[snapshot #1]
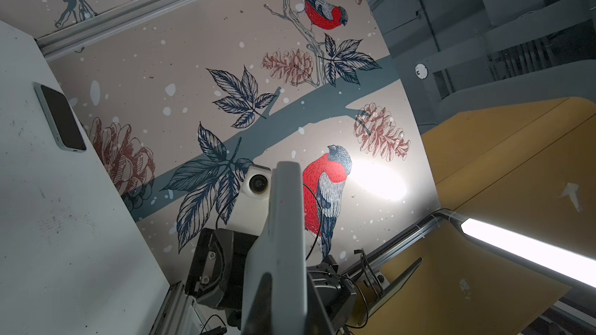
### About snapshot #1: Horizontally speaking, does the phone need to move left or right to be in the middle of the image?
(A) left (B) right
B

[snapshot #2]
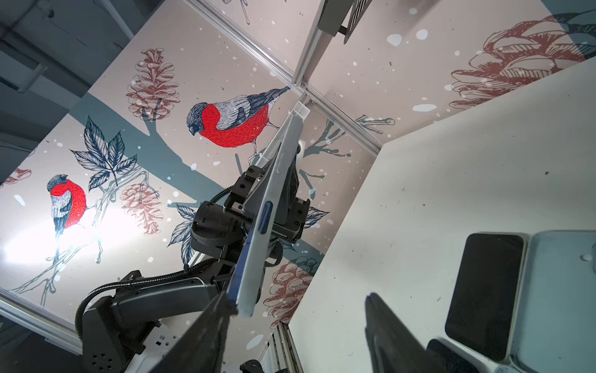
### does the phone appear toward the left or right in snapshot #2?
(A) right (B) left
A

